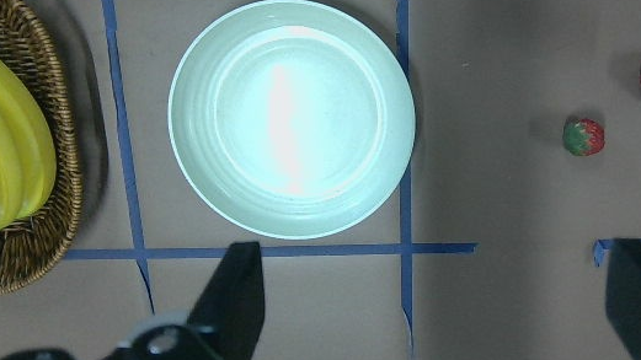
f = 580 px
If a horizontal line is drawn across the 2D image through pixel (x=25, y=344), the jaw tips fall above it.
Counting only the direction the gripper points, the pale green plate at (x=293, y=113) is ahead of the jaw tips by 31 centimetres.
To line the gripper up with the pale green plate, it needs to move 10 centimetres left.
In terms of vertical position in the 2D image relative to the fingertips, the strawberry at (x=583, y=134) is further up.
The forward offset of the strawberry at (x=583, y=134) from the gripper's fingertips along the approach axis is 30 centimetres.
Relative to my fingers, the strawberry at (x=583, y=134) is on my right.
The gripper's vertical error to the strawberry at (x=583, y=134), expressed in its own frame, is 4 centimetres down.
